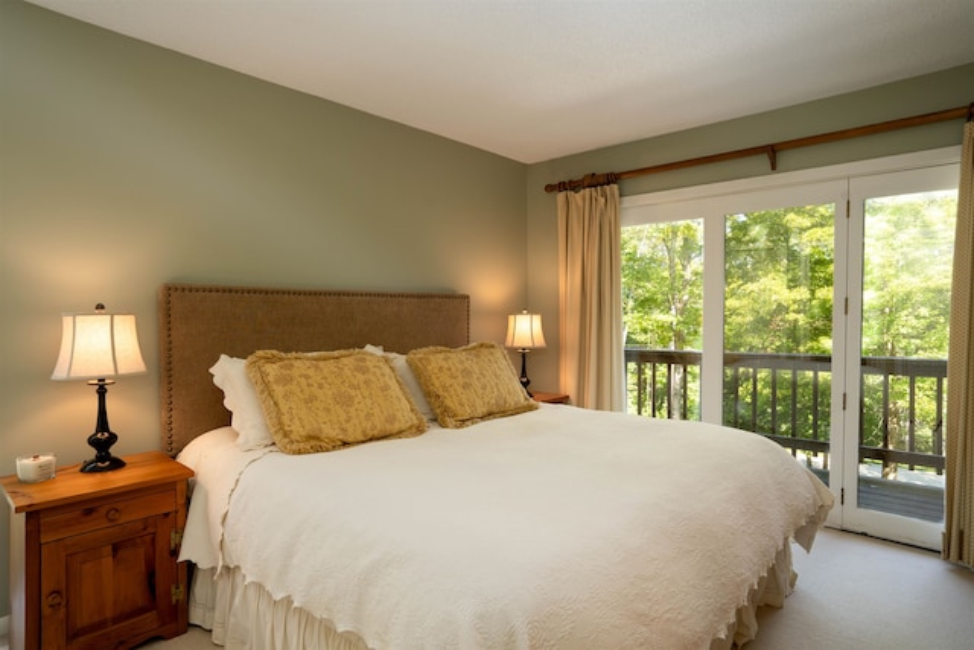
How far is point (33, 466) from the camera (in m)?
1.982
